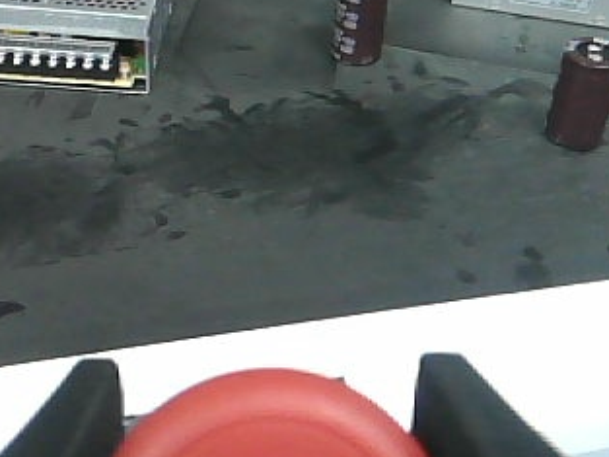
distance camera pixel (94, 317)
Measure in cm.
I'd say 39 centimeters.

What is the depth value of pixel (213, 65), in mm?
Roughly 547 millimeters.

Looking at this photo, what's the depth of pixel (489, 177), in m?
About 0.48 meters.

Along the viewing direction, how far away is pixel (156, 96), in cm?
Close to 52 centimeters.

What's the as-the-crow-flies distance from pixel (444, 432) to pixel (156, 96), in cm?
Best guess: 44 centimeters.

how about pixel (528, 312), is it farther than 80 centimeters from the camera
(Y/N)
N

